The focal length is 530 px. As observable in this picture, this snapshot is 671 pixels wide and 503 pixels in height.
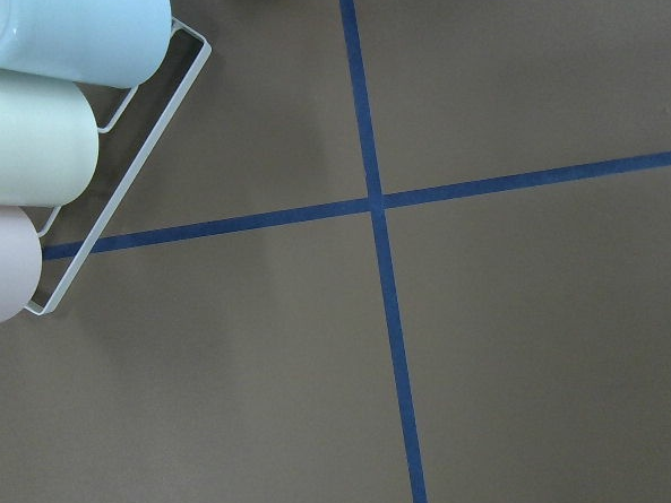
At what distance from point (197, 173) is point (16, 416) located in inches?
8.95

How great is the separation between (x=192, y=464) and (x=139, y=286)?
0.137m

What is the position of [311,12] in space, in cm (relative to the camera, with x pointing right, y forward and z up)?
(-1.7, 37.1, 16.8)

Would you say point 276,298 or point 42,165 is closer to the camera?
point 42,165

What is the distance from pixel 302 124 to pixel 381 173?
0.066 m

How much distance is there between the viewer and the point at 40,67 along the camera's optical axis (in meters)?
0.246

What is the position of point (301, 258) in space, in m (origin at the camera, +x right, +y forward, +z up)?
(-0.024, 0.377, -0.005)

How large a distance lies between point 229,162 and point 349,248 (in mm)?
106

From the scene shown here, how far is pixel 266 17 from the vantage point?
0.372 meters

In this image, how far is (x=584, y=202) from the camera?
0.372m

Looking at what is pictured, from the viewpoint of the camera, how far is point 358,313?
37.7cm

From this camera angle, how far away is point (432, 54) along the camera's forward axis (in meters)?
0.370

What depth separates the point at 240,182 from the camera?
0.376m

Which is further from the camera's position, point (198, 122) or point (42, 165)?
point (198, 122)

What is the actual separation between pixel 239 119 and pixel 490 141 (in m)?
0.178

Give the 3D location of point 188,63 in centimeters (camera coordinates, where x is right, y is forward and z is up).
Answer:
(-10.3, 36.9, 13.2)

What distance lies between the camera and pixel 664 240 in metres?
0.371

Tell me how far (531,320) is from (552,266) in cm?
4.1

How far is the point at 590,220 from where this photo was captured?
1.220 ft

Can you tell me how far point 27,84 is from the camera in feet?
0.846
